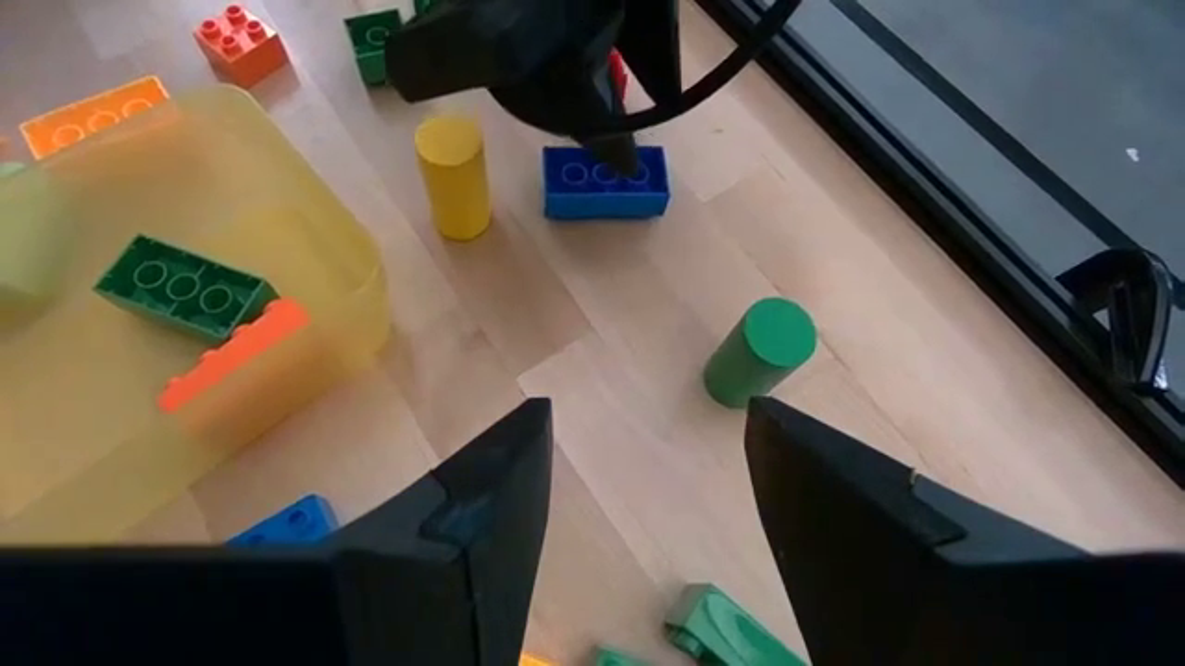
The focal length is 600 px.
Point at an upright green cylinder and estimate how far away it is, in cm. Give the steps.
Pixel: (760, 352)
Edge pixels: (733, 328), (784, 379)
Apparent size = √((784 − 733)² + (379 − 328)²) = 72 px
Real size ≈ 2.9 cm
Depth = focal length × real size ÷ apparent size = 600 × 2.9 ÷ 72 = 24.2 cm
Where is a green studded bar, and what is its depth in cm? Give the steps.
Pixel: (182, 287)
Edge pixels: (115, 260), (252, 315)
Apparent size = √((252 − 115)² + (315 − 260)²) = 148 px
Real size ≈ 6.8 cm
Depth = focal length × real size ÷ apparent size = 600 × 6.8 ÷ 148 = 27.6 cm
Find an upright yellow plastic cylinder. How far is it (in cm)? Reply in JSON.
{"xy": [454, 176], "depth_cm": 26.4}
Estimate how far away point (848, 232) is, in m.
0.34
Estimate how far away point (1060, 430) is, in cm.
30.0
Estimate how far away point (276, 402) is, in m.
0.25
